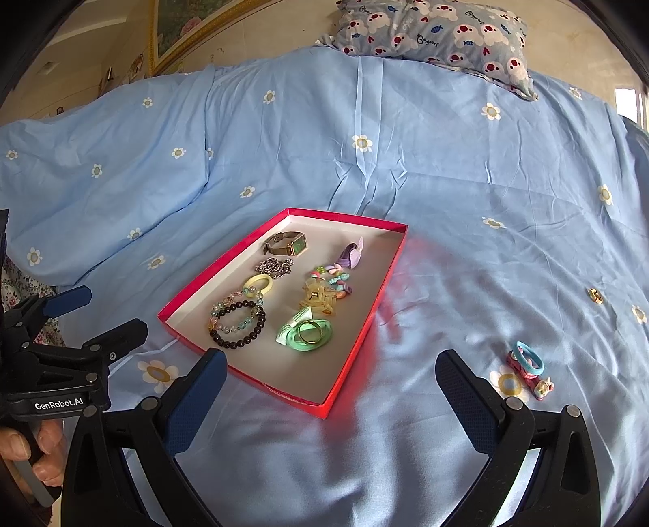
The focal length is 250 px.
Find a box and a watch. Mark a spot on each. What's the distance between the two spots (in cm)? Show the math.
Box: at (309, 379), depth ~ 19.5 cm
Watch: at (298, 244), depth ~ 35.2 cm
Gap in the image plane ~ 13.6 cm
Depth gap = 35.2 - 19.5 = 15.7 cm
Distance = sqrt(gap in the image plane**2 + depth gap**2) = sqrt(13.6**2 + 15.7**2) = 20.8 cm
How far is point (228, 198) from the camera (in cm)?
62.0
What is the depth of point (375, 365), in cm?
19.6
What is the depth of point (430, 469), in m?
0.115
